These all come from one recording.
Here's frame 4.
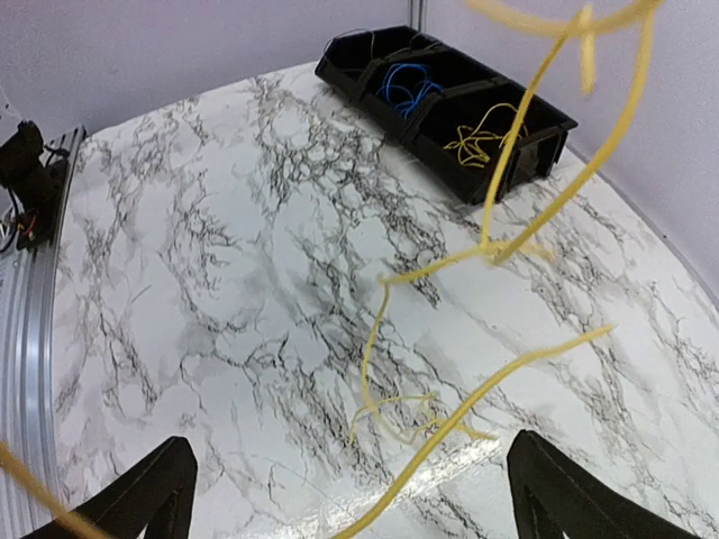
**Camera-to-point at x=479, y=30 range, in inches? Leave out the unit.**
23.1

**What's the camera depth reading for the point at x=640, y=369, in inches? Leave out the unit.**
11.3

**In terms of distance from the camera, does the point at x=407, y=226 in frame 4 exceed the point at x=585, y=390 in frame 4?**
yes

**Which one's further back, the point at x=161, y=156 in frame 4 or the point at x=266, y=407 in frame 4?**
point at x=161, y=156 in frame 4

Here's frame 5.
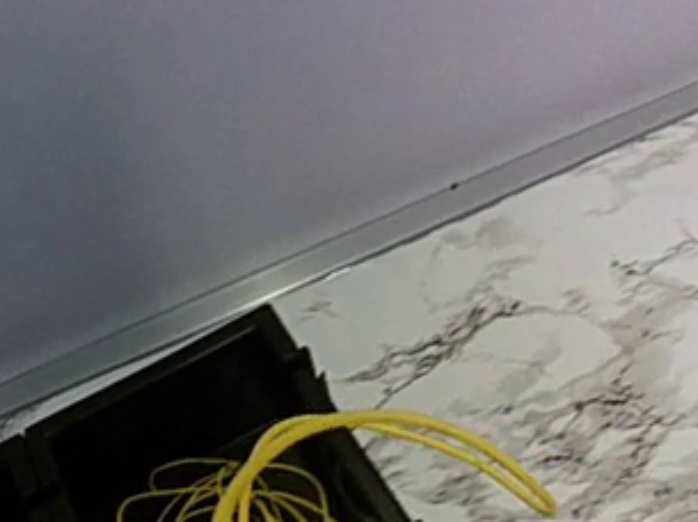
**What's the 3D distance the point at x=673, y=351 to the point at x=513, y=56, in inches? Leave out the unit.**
7.3

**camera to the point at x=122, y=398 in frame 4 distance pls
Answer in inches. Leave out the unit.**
11.5

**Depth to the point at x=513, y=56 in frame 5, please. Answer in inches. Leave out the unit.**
16.9

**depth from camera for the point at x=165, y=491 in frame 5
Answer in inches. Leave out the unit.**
13.4

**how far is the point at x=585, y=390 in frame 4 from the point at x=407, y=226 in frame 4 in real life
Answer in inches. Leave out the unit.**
9.4

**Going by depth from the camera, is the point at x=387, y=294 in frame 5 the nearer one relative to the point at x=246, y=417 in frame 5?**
no

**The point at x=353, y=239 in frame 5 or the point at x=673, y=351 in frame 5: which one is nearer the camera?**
point at x=673, y=351 in frame 5

